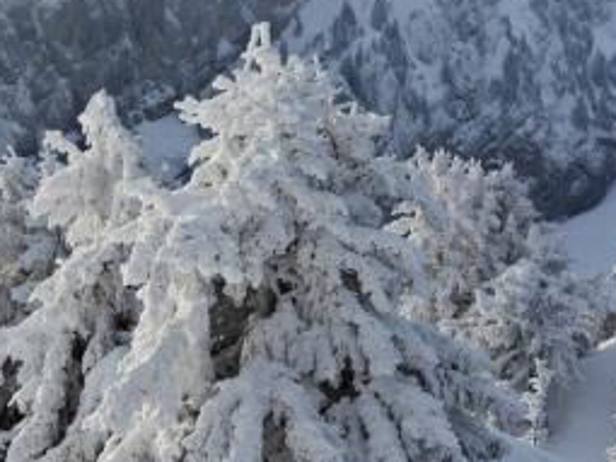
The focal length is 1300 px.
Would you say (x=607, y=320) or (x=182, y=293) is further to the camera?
(x=607, y=320)

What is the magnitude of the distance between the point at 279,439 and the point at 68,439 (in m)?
4.03

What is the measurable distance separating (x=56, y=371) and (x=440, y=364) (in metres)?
5.78

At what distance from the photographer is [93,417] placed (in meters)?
15.2

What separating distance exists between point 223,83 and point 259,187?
2275 millimetres

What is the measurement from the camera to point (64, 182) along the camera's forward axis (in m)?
20.8

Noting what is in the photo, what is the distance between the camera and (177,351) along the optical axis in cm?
1498

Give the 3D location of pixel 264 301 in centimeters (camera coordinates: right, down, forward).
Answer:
(-54, 86, 1612)

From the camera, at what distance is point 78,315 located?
19149mm

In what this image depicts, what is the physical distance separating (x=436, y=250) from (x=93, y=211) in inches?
1615

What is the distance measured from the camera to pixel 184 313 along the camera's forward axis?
15.0 m

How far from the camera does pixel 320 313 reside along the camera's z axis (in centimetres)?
1574

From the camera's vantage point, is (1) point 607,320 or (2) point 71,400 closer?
(2) point 71,400

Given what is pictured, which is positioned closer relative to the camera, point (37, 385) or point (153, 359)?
point (153, 359)

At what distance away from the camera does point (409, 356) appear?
16.0 m

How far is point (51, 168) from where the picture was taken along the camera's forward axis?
80.6ft

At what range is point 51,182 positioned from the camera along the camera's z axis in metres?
20.6

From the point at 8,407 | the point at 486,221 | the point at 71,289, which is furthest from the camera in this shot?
the point at 486,221

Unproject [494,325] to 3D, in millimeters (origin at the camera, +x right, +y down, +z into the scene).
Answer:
(8222, 4211, 59541)

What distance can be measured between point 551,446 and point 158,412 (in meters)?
46.9

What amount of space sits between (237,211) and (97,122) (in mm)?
7111

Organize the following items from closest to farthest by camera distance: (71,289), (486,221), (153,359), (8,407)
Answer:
1. (153,359)
2. (71,289)
3. (8,407)
4. (486,221)

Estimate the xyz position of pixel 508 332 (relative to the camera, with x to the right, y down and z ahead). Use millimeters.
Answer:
(8845, 4526, 59491)
